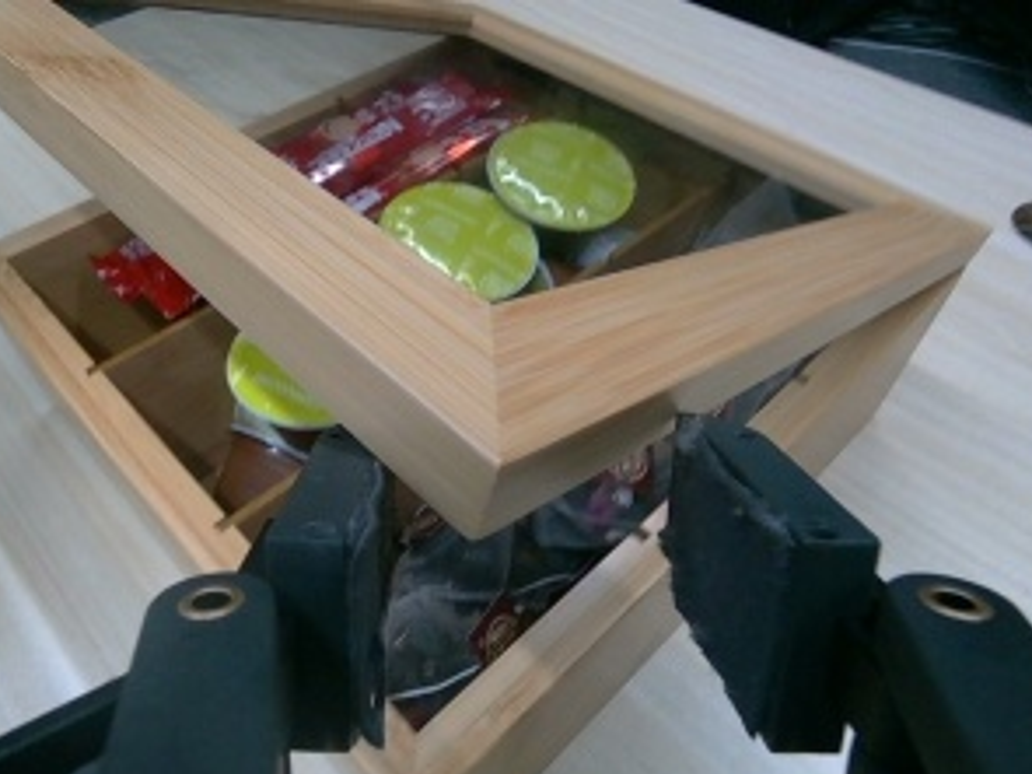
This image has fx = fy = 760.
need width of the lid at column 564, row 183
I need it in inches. 2.1
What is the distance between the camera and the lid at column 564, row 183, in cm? 26.7
